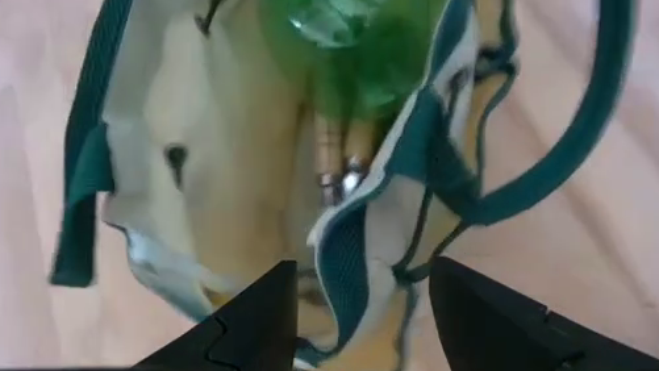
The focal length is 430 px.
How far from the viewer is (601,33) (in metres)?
0.260

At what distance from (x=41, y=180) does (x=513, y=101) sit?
34.9cm

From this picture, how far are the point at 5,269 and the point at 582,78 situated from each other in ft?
1.367

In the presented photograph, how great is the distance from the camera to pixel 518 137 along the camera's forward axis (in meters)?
0.252

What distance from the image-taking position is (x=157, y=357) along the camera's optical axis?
0.060 metres

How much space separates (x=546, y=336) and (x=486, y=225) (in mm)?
183

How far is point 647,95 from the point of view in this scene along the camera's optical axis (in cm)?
24.3

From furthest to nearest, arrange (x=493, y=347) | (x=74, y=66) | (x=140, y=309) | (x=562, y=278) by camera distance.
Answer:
(x=74, y=66)
(x=140, y=309)
(x=562, y=278)
(x=493, y=347)

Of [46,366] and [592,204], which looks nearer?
[592,204]

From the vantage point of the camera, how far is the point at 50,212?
318 millimetres

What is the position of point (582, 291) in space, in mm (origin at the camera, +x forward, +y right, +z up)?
(220, 131, -55)

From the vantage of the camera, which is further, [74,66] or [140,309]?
[74,66]

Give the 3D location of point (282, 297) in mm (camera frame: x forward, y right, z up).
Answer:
(83, -9, -22)

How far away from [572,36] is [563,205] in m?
0.108

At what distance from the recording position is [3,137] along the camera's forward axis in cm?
35.3

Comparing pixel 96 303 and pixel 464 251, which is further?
pixel 96 303

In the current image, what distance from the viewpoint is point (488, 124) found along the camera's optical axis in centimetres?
25.9

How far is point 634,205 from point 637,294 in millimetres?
46

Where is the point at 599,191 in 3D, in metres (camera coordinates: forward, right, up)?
(0.233, 0.147, -0.003)

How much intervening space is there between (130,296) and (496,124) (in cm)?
25.9

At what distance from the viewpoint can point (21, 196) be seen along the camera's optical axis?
329mm

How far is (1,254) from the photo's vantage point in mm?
316

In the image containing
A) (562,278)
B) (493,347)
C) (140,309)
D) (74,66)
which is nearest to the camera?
(493,347)
